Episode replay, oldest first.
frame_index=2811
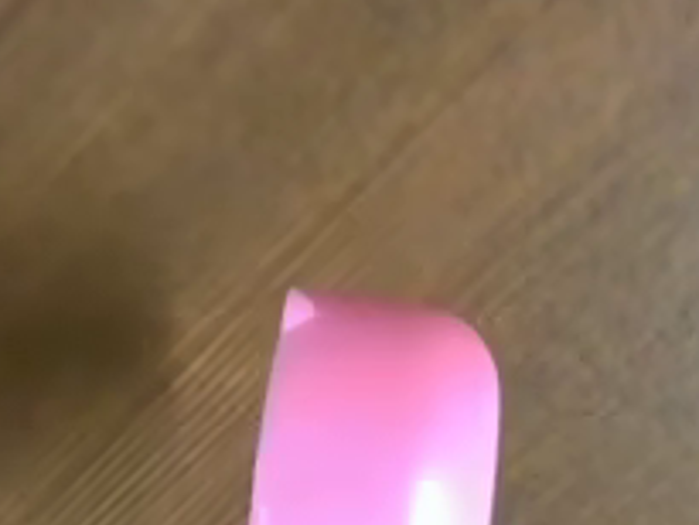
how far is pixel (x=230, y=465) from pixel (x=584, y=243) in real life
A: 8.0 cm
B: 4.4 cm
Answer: A
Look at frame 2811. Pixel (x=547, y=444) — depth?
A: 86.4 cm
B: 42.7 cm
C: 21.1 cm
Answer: C
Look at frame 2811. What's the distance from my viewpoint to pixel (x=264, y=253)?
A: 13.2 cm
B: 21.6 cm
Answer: B
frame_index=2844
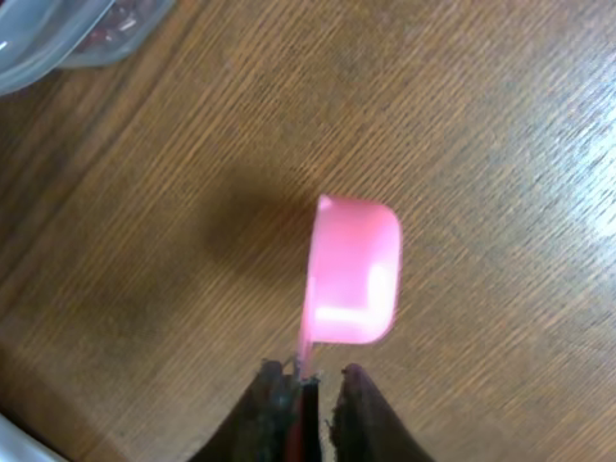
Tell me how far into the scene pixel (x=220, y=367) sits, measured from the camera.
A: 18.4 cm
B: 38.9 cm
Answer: A
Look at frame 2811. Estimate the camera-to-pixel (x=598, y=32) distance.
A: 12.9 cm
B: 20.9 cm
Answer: B
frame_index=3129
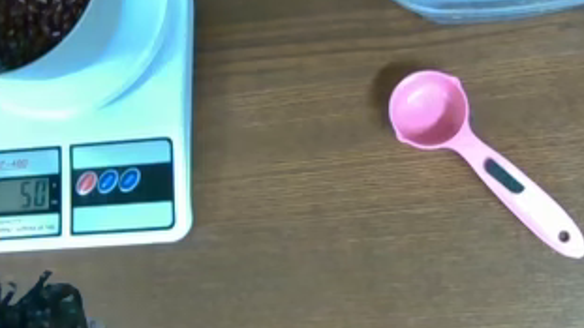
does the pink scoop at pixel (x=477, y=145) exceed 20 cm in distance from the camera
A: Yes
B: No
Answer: A
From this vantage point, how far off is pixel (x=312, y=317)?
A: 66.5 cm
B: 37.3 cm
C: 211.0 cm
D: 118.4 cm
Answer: B
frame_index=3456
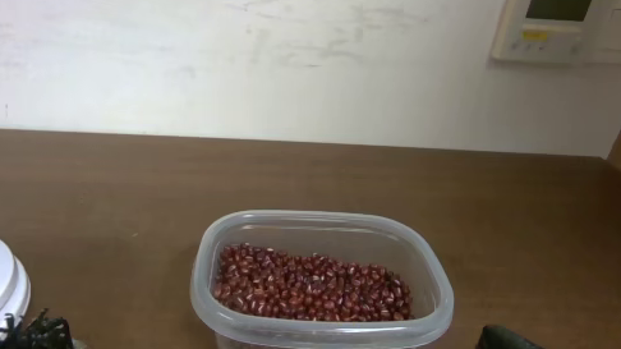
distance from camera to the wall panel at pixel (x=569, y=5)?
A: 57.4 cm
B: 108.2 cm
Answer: A
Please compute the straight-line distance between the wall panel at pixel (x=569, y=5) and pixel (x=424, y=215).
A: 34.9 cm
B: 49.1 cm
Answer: A
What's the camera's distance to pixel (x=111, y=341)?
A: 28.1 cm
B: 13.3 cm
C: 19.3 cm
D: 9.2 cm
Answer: A
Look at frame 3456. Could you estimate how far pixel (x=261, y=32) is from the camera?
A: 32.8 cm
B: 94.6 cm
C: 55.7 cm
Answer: C
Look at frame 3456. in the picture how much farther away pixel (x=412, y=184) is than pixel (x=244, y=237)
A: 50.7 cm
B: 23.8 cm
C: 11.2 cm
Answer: B
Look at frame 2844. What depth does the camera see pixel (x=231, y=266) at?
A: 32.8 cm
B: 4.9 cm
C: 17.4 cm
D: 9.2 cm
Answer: C
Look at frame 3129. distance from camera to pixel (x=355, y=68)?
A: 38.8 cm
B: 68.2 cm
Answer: A
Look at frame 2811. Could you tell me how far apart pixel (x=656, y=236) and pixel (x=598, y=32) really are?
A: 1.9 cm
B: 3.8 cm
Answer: B
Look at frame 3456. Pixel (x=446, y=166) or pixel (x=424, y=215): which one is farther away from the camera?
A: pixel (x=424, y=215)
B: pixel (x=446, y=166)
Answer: B
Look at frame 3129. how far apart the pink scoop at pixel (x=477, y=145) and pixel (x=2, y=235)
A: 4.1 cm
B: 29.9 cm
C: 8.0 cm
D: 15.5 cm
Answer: B
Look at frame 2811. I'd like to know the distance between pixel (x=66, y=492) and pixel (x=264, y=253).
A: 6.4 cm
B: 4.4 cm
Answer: A
